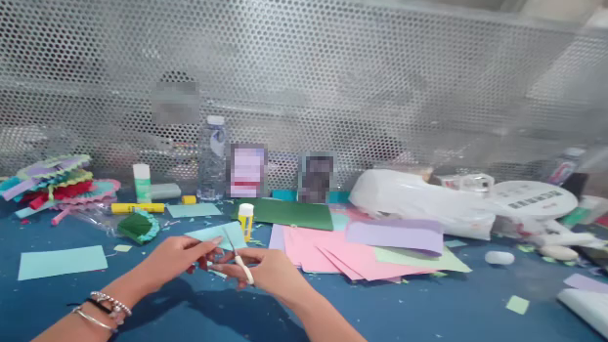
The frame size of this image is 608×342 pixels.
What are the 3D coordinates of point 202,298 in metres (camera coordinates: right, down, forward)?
(-0.124, 0.210, 0.338)

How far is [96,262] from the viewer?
0.370 meters

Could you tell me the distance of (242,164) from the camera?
29.35 inches

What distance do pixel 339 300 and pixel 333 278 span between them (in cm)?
5.9

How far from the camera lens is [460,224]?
0.666 metres

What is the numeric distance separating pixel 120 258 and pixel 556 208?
88.4 cm

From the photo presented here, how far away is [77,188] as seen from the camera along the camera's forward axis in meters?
0.556

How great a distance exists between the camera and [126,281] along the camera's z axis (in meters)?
0.272

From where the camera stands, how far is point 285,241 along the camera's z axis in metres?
0.543

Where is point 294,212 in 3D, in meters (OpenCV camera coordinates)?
(-0.018, 0.125, 0.703)

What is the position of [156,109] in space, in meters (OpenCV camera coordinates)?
(-0.340, -0.187, 0.732)

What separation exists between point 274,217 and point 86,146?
1.858 ft

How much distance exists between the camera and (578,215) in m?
0.873

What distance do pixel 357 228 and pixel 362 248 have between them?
81 millimetres

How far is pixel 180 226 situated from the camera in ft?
1.736

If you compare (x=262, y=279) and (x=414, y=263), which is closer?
(x=262, y=279)

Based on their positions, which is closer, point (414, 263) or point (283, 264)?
point (283, 264)

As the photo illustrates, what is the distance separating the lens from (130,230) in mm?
462

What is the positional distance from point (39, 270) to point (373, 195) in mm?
648

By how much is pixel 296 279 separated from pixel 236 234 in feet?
0.362
